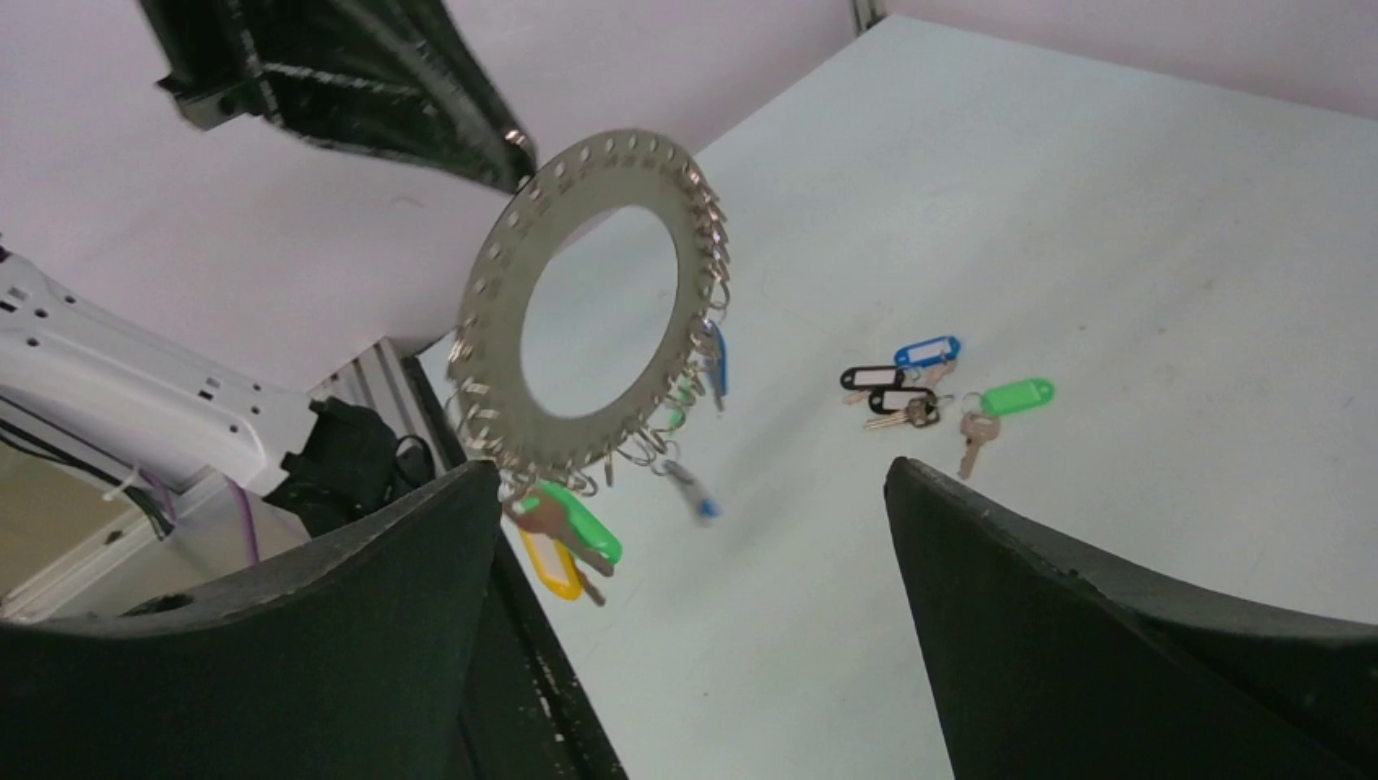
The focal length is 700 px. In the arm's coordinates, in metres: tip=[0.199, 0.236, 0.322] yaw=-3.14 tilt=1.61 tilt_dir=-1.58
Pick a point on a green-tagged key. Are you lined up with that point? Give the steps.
Green-tagged key: pixel (1026, 394)
Going straight down, the gripper lands: below the image
Error right in the image ≈ 0.129 m
Error up in the image ≈ 0.231 m
Image right, in the arm's axes = (cos(yaw), sin(yaw)) = (cos(-3.14), sin(-3.14)) = (-1.000, -0.002)
Image up, in the arm's axes = (-sin(yaw), cos(yaw)) = (0.002, -1.000)
Move = error right × image right + error up × image up = 0.129 × (-1.000, -0.002) + 0.231 × (0.002, -1.000) = (-0.129, -0.231) m
Target = tip + move = (0.199, 0.236) + (-0.129, -0.231) = (0.070, 0.005) m
Distance to move = √((-0.129)² + (-0.231)²) = 0.265 m
Lined up (within 0.02 m)? 0.265 ≥ 0.02, so no
